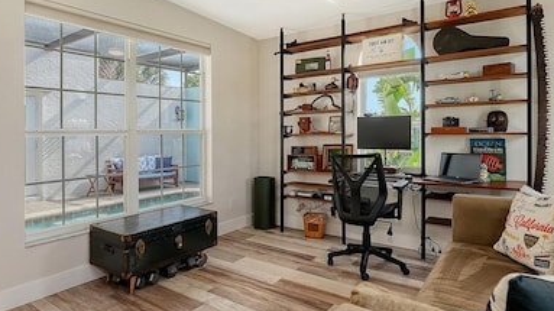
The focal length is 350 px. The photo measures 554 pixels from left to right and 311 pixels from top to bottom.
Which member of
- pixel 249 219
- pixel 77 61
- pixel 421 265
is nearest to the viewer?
pixel 77 61

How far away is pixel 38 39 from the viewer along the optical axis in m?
2.60

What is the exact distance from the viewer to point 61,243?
8.72ft

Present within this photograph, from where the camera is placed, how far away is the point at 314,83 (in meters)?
4.36

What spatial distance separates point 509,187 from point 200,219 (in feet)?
8.54

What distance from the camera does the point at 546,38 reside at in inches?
125

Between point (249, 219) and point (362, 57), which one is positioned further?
point (249, 219)

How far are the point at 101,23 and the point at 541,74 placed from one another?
3.76 m

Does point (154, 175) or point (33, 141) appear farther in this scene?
point (154, 175)

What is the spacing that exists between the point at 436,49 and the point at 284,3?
1.56m

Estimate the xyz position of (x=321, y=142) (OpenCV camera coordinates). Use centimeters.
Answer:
(53, -17, 440)

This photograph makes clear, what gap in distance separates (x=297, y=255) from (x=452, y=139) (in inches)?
74.2

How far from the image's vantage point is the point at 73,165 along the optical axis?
112 inches

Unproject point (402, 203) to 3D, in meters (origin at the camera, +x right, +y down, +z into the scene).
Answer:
(1.30, 0.49, 3.83)

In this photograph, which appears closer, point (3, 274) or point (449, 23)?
point (3, 274)

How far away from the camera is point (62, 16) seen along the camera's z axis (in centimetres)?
260

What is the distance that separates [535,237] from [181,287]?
2.32 metres

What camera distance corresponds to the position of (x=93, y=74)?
2.92 meters

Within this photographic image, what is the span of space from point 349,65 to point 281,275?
7.80ft

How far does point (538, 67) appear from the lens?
311cm

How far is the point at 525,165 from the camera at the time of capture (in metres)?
3.29

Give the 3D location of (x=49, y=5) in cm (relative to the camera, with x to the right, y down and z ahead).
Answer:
(-171, -113, 249)

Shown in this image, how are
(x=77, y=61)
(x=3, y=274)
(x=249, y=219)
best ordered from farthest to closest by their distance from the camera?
1. (x=249, y=219)
2. (x=77, y=61)
3. (x=3, y=274)
